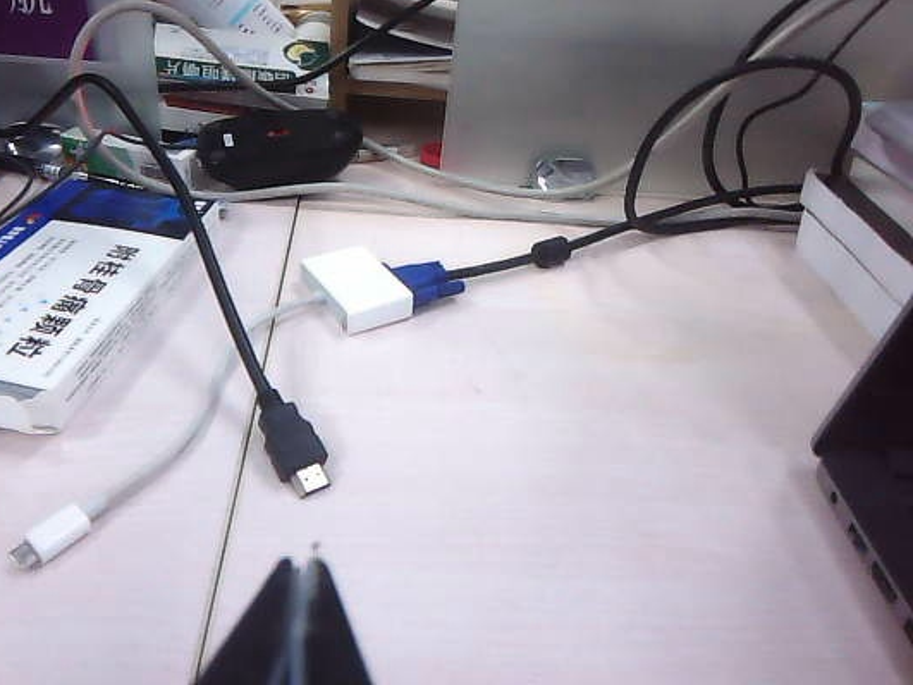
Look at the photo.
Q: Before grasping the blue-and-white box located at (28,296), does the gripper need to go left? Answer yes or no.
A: yes
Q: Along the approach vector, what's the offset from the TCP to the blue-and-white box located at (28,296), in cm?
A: 23.9 centimetres
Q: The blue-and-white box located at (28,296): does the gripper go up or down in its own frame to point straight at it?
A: down
